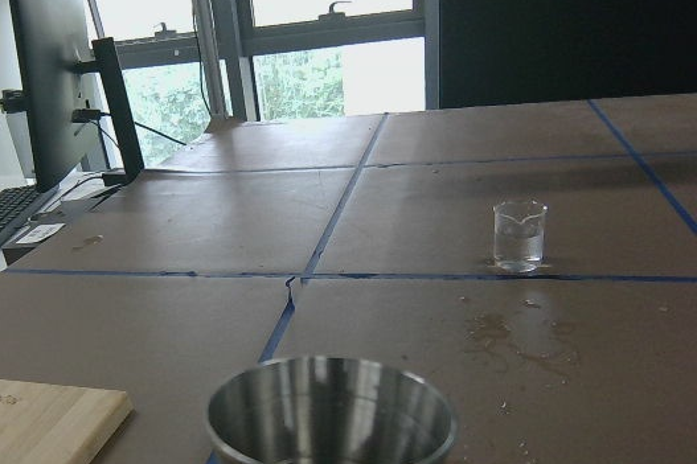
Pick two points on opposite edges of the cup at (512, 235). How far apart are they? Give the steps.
True size ≈ 4.6 cm
Edges: (495, 235), (544, 235)
Size in the image = 544 - 495 = 49 px
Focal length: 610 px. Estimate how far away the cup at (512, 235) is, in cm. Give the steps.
Depth = focal length * true size / size in the image = 610 * 4.6 / 49 = 57.3 cm
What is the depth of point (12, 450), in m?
0.432
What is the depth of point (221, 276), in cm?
68.8
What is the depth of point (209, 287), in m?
0.668
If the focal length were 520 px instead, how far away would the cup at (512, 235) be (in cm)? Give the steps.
Depth = focal length * true size / size in the image = 520 * 4.6 / 49 = 48.8 cm
